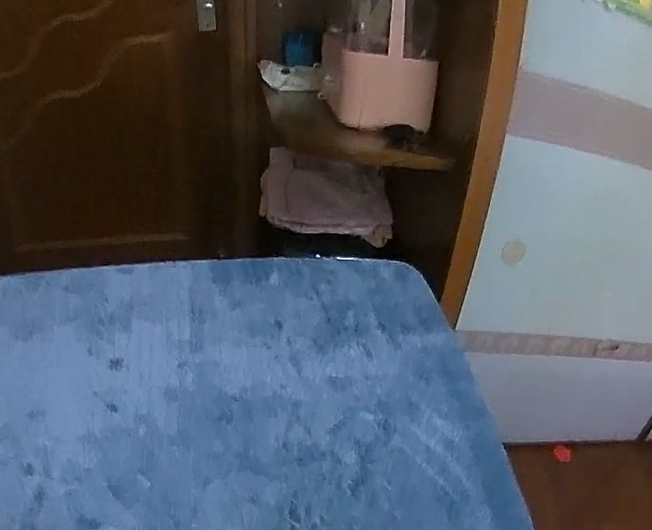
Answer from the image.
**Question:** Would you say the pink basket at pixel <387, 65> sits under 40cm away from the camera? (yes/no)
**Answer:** no

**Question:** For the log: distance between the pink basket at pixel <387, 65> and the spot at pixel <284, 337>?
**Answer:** approximately 61cm

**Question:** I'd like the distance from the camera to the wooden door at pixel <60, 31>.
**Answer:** approximately 123cm

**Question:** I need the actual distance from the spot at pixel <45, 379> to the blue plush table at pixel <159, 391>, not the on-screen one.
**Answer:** approximately 12cm

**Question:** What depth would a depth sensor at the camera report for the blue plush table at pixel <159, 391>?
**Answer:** approximately 47cm

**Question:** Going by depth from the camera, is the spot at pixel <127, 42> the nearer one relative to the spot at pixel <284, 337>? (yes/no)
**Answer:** no

